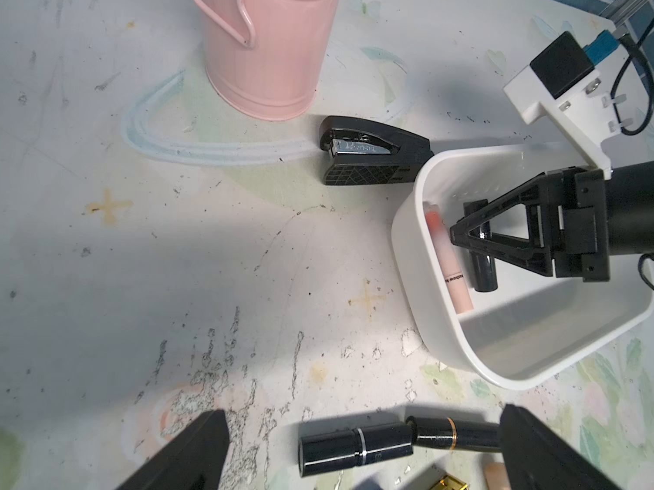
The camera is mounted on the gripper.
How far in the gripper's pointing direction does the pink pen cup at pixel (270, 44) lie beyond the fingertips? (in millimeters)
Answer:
157 mm
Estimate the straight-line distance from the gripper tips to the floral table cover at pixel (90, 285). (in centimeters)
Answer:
18.5 cm
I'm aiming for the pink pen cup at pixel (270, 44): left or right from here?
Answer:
left
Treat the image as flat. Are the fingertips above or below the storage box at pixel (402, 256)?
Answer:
below
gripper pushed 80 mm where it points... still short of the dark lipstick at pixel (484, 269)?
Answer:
yes
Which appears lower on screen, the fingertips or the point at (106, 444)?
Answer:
the point at (106, 444)
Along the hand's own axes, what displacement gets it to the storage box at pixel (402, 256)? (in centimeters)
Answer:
3.2 cm right, 2.4 cm down, 14.4 cm forward
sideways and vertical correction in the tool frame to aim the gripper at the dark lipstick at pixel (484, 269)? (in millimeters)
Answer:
110 mm right, 47 mm down
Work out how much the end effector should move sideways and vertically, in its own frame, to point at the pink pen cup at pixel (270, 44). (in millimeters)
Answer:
58 mm left, 112 mm up
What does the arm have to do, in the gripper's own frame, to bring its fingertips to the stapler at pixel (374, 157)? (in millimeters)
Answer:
10 mm right, 41 mm up, 185 mm forward
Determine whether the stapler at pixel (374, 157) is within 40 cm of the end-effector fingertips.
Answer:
yes
